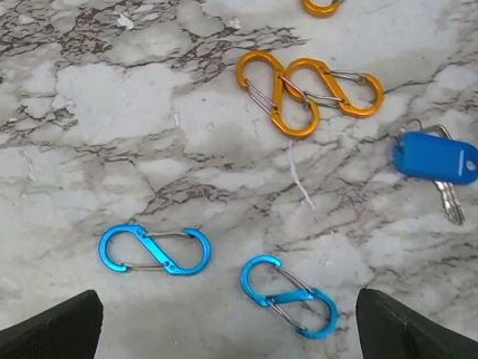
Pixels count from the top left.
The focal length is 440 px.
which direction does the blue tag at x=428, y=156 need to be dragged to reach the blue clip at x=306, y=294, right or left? left
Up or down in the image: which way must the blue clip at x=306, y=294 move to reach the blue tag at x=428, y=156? up
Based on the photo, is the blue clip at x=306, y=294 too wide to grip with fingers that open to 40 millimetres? no
